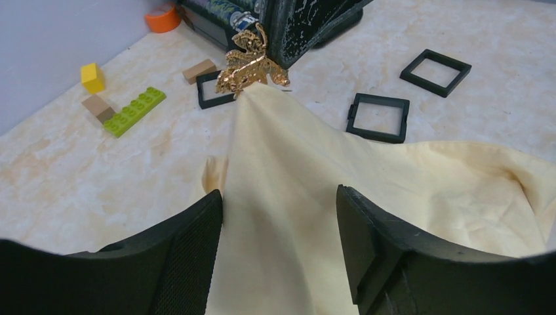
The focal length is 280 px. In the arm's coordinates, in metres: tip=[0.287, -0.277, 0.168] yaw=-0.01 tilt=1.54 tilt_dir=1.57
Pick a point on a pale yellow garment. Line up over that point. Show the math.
Pale yellow garment: at (289, 164)
Going straight down, the gripper lands at: (282, 194)
Error right in the picture ≈ 0.006 m
Error up in the picture ≈ 0.002 m
Picture right, in the arm's axes = (cos(yaw), sin(yaw)) = (cos(-0.01), sin(-0.01)) = (1.000, -0.010)
Picture up, in the arm's axes = (-sin(yaw), cos(yaw)) = (0.010, 1.000)
Move = error right × picture right + error up × picture up = 0.006 × (1.000, -0.010) + 0.002 × (0.010, 1.000) = (0.006, 0.002) m
Target = tip + move = (0.287, -0.277) + (0.006, 0.002) = (0.293, -0.275) m
Length of the move = √(0.006² + 0.002²) = 0.006 m
Lined up to begin with (within 0.02 m)? 0.006 < 0.02, so yes
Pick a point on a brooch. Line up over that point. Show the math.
Brooch: at (252, 65)
Going straight down, the gripper lands at: (282, 194)
Error right in the picture ≈ -0.004 m
Error up in the picture ≈ 0.029 m
Picture right, in the arm's axes = (cos(yaw), sin(yaw)) = (cos(-0.01), sin(-0.01)) = (1.000, -0.010)
Picture up, in the arm's axes = (-sin(yaw), cos(yaw)) = (0.010, 1.000)
Move = error right × picture right + error up × picture up = -0.004 × (1.000, -0.010) + 0.029 × (0.010, 1.000) = (-0.004, 0.029) m
Target = tip + move = (0.287, -0.277) + (-0.004, 0.029) = (0.283, -0.248) m
Length of the move = √((-0.004)² + 0.029²) = 0.029 m
Lined up to begin with (within 0.02 m)? 0.029 ≥ 0.02, so no
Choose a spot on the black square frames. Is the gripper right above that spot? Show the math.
Black square frames: at (378, 116)
Going straight down, the gripper lands at: (282, 194)
Error right in the picture ≈ 0.104 m
Error up in the picture ≈ 0.195 m
Picture right, in the arm's axes = (cos(yaw), sin(yaw)) = (cos(-0.01), sin(-0.01)) = (1.000, -0.010)
Picture up, in the arm's axes = (-sin(yaw), cos(yaw)) = (0.010, 1.000)
Move = error right × picture right + error up × picture up = 0.104 × (1.000, -0.010) + 0.195 × (0.010, 1.000) = (0.106, 0.194) m
Target = tip + move = (0.287, -0.277) + (0.106, 0.194) = (0.393, -0.083) m
Length of the move = √(0.106² + 0.194²) = 0.221 m
Lined up (within 0.02 m)? 0.221 ≥ 0.02, so no
